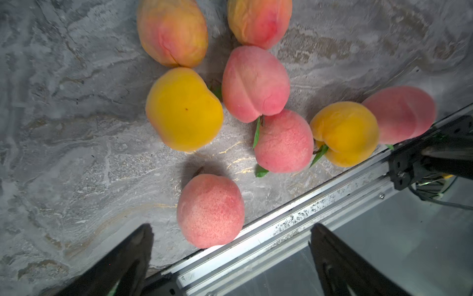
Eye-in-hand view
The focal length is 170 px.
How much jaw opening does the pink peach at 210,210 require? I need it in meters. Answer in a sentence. The pink peach at 210,210 has a width of 0.079 meters.
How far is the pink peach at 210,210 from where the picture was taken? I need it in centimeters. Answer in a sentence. The z-distance from the camera to the pink peach at 210,210 is 17.4 centimeters.
